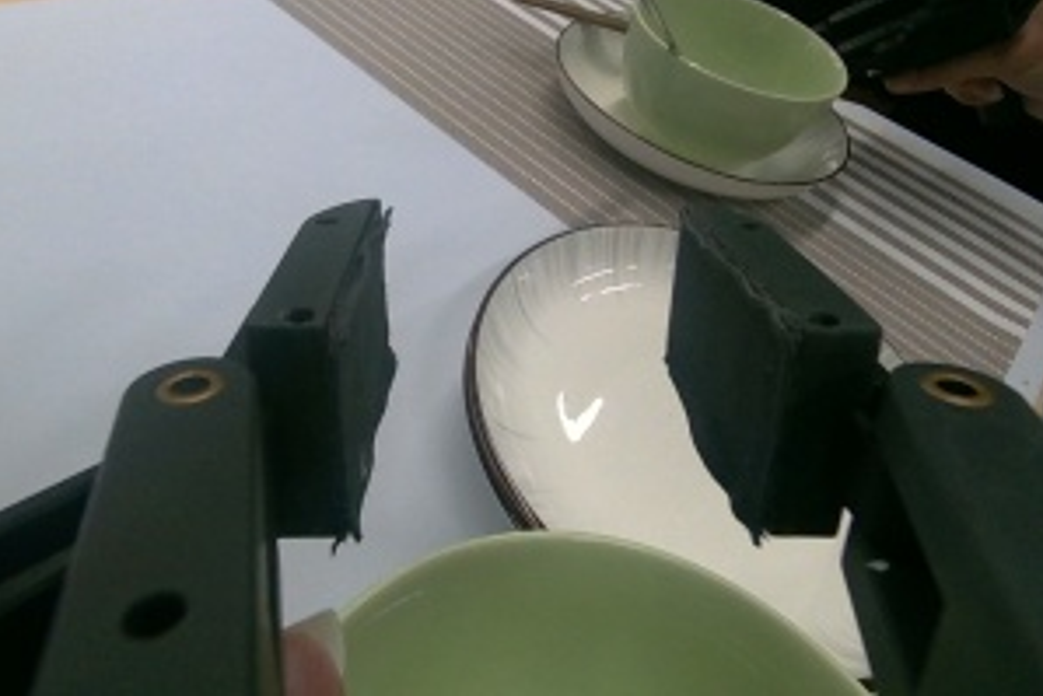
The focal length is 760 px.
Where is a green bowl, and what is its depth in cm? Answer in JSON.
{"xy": [537, 613], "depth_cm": 15.3}
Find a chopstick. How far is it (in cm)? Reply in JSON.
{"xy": [568, 8], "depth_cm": 51.0}
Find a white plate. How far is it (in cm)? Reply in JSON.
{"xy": [810, 162], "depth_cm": 42.4}
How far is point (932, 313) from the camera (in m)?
0.392
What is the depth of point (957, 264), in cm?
43.3
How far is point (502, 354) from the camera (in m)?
0.268
